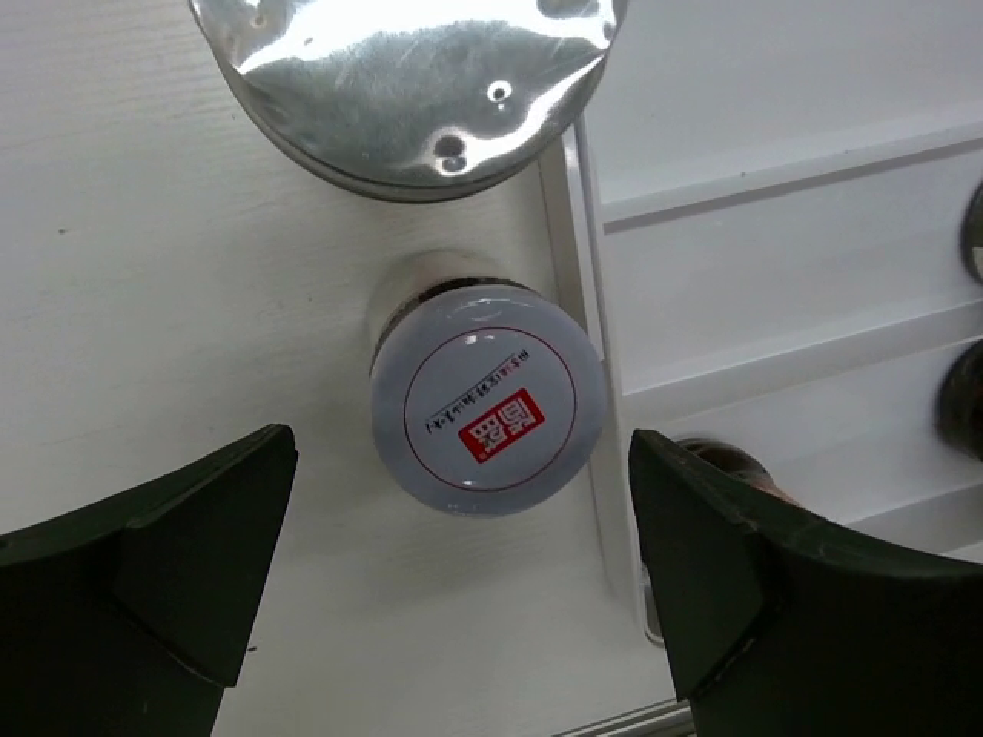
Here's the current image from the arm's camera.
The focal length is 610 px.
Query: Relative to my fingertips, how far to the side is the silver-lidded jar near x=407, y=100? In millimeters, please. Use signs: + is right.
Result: -4
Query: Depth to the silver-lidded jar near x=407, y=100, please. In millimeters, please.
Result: 78
